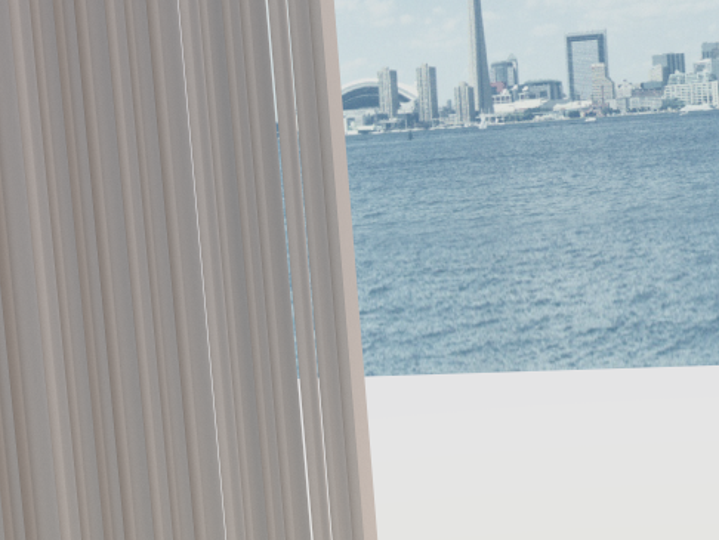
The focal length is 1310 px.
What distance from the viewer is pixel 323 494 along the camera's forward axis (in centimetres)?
181

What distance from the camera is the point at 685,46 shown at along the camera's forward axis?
29614mm

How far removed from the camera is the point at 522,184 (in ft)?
102

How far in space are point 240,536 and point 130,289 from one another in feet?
1.18

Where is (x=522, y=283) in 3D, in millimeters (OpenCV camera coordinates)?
(3941, 320, 31440)

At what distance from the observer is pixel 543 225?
31.1m

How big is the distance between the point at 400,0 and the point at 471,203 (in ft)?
17.0

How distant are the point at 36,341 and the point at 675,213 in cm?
2952

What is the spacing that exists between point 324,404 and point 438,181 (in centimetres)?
3012

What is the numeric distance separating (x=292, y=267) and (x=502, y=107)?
2976 cm

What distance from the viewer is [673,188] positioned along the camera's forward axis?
98.7 feet

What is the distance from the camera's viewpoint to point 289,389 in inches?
70.4

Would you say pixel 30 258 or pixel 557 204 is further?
pixel 557 204

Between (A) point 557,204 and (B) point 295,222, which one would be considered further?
(A) point 557,204

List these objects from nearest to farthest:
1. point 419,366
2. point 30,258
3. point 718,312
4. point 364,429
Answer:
point 30,258, point 364,429, point 718,312, point 419,366

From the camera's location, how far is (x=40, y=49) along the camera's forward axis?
1.66m

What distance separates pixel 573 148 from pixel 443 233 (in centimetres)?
379

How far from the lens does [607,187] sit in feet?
100

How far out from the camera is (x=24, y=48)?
1.66 m

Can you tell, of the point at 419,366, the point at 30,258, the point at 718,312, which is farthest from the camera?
the point at 419,366

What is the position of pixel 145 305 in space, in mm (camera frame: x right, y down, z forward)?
(-274, 45, 1726)

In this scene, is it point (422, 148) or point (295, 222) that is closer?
point (295, 222)

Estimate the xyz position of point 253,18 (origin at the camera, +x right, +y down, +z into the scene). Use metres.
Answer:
(-0.14, -0.33, 1.72)
